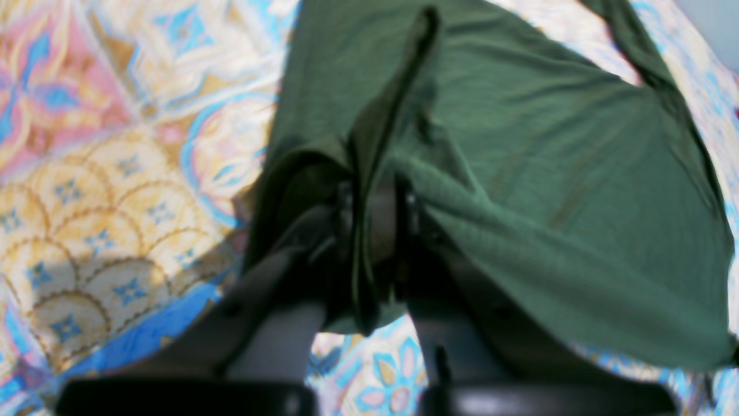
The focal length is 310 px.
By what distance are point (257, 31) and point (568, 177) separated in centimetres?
28.7

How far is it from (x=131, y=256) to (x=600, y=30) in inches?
21.81

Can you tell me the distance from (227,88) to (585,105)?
346 millimetres

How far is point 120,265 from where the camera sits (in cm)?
15.6

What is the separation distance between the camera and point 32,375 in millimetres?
136

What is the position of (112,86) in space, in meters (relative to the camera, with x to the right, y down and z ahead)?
(-0.141, -0.067, 0.167)

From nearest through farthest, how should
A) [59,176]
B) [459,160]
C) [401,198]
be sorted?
[401,198] → [59,176] → [459,160]

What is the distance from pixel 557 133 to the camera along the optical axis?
300mm

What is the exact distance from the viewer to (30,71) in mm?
154

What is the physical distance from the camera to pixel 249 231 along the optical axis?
0.180 m

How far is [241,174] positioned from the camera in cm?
18.6

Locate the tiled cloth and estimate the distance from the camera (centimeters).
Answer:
(115, 173), 16.1 centimeters

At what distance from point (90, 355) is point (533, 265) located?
280 mm

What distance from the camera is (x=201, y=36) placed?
18.9cm

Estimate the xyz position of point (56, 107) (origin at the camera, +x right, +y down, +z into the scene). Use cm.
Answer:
(-16.2, -5.2, 15.6)

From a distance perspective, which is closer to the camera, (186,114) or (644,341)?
(186,114)

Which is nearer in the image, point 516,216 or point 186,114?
point 186,114

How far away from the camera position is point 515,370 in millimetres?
51

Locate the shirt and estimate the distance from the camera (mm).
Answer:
(549, 173), 282 mm
